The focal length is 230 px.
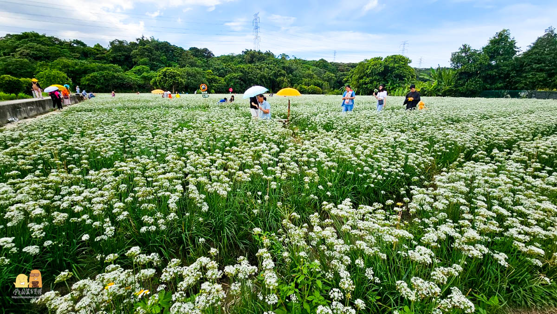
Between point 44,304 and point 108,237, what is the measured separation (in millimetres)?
889

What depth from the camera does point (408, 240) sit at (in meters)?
3.51

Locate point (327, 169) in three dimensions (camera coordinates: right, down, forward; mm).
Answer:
(1186, 312, 5543)

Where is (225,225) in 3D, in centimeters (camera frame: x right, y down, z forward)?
(-90, 117, 386)

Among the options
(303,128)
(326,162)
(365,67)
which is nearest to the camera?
(326,162)

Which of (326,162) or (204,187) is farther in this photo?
(326,162)

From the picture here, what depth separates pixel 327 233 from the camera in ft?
9.57

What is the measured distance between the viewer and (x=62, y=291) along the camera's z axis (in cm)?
311

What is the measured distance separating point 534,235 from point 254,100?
1008 cm

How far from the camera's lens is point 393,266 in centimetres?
297

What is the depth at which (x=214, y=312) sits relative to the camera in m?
2.44

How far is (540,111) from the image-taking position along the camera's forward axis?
16.1 meters

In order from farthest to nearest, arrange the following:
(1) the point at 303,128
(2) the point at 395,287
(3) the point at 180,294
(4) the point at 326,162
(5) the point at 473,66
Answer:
(5) the point at 473,66 > (1) the point at 303,128 > (4) the point at 326,162 > (2) the point at 395,287 > (3) the point at 180,294

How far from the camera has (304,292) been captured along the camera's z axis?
242cm

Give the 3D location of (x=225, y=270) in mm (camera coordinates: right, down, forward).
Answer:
(-561, 1194, 2395)

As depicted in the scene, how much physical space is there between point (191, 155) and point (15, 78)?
3212cm

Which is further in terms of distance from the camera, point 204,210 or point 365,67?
point 365,67

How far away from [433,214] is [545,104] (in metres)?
30.2

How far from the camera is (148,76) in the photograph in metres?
69.1

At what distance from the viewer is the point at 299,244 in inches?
115

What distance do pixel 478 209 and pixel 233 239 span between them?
3962 mm

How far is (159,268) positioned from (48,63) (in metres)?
81.8

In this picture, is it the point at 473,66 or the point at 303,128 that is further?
the point at 473,66
